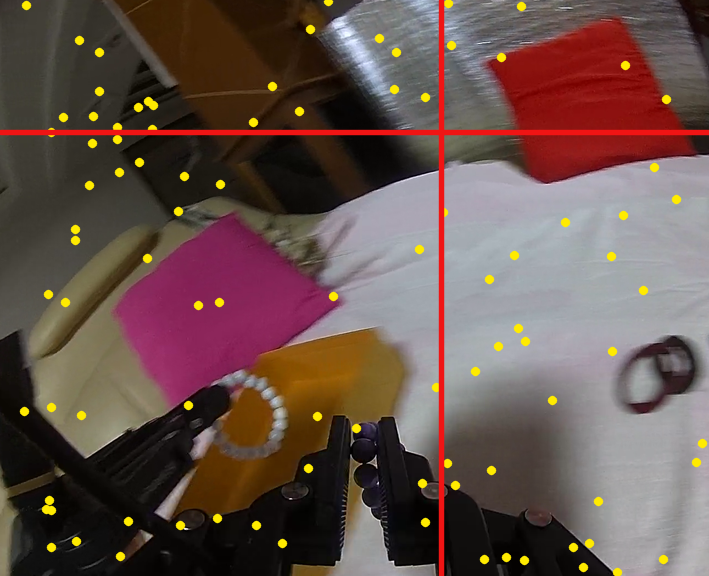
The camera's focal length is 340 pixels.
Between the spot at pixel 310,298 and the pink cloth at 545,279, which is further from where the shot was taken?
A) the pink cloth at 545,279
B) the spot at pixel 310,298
B
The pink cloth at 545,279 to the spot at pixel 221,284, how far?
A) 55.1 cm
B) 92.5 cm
A
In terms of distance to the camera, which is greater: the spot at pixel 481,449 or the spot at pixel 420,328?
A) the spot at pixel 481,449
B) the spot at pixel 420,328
B
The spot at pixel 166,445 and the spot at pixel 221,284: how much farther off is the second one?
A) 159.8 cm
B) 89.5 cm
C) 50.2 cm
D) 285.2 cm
C
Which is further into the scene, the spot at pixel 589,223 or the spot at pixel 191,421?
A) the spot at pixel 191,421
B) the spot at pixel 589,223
B
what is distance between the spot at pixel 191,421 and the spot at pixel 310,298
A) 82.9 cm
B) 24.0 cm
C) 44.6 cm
C
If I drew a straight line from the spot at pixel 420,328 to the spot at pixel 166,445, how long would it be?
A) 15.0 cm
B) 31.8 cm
B
